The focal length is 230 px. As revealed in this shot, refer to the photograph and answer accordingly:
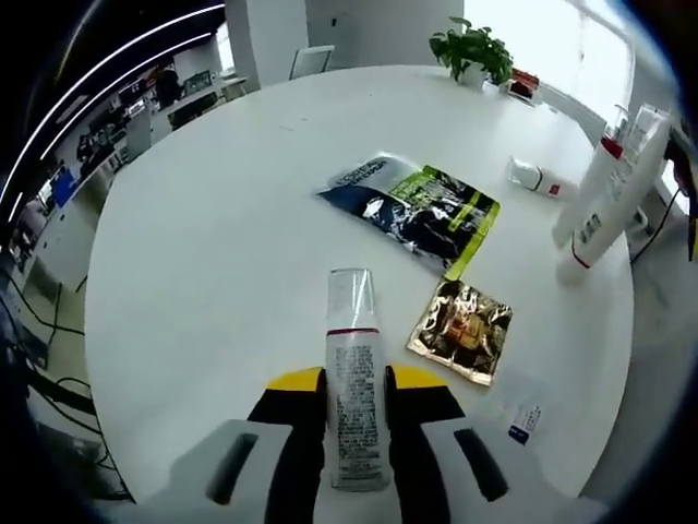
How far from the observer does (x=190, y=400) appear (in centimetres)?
10.9

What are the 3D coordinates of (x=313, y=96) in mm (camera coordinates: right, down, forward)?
(-103, -418, 472)

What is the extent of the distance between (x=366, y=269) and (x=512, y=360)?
125mm

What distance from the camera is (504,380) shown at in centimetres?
11.2

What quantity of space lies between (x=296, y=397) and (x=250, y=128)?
18.39 inches

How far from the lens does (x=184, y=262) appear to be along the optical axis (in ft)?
0.59

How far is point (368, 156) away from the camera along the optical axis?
0.26 m

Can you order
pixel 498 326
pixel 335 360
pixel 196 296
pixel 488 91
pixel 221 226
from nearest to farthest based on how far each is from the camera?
pixel 335 360
pixel 498 326
pixel 196 296
pixel 221 226
pixel 488 91

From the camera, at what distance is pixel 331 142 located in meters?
0.29

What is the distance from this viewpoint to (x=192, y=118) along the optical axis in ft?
6.58

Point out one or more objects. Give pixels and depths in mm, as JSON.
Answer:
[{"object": "bench", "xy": [218, 240], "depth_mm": 192}, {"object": "slim cylindrical bottle", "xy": [352, 371], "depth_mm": 100}]

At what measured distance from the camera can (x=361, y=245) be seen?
180 mm

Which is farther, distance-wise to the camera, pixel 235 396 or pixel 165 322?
pixel 165 322

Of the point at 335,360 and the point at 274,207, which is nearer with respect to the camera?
the point at 335,360

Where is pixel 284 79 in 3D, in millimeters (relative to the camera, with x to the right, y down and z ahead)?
(-806, -2090, 1950)

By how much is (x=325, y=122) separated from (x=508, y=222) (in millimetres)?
319

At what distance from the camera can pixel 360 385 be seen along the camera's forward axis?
94 millimetres

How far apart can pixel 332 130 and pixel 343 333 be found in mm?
313
